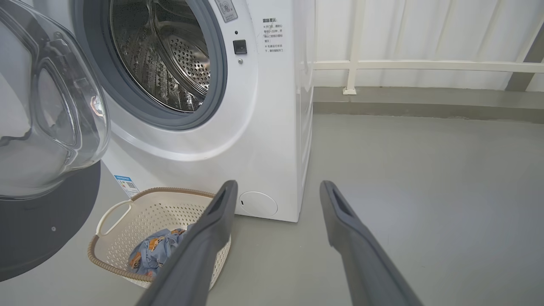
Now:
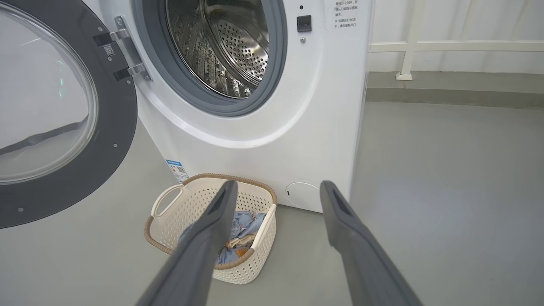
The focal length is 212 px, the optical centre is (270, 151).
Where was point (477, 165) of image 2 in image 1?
[409, 169]
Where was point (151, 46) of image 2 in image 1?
[94, 61]
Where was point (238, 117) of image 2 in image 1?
[187, 131]
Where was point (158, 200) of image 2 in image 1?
[103, 218]
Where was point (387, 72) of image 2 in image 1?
[336, 87]
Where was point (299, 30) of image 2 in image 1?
[236, 53]
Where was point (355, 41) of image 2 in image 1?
[284, 63]
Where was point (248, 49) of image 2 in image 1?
[200, 64]
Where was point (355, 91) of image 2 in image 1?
[289, 107]
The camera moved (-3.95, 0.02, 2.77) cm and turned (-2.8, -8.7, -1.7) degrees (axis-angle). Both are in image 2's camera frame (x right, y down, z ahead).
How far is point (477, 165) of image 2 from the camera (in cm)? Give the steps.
Match in image 1: (409, 169)
Lens distortion: too large to triangulate
Depth: about 58.8 cm
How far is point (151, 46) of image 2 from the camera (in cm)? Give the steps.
Match in image 1: (94, 61)
Lens distortion: small
With the camera's turn undone = (94, 61) rotated by (2.8, 8.7, 1.7) degrees = (142, 54)
Shift in x = 142 - 151 = -9 px, too small to triangulate
Depth: about 42.0 cm
